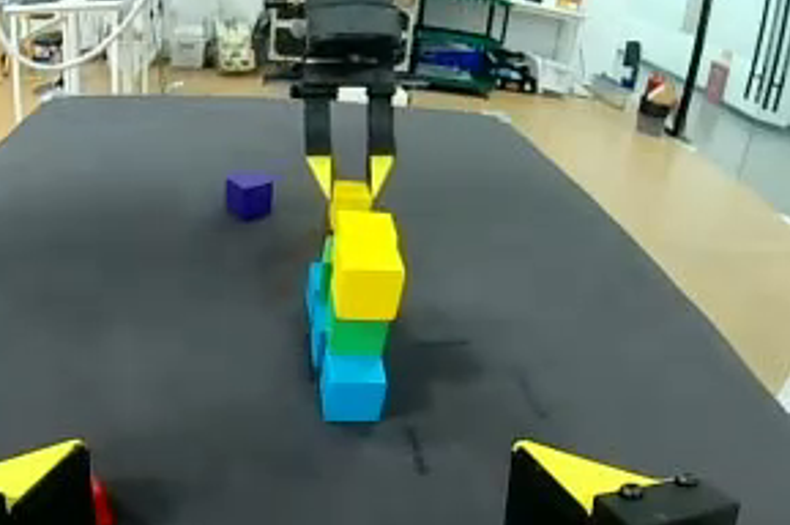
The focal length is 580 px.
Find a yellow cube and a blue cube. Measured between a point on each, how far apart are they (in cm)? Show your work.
Yellow cube: at (367, 247), depth ≈ 28.7 cm
Blue cube: at (353, 384), depth ≈ 28.9 cm
Difference across the image ≈ 7.0 cm
Depth difference = 28.9 - 28.7 = 0.2 cm
Straight-line distance = √(difference across the image² + depth difference²) = √(7.0² + 0.2²) = 7.0 cm
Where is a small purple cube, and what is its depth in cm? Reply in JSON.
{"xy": [244, 187], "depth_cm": 47.7}
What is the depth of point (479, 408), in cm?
31.6
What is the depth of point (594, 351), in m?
0.37
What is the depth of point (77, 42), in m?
2.67
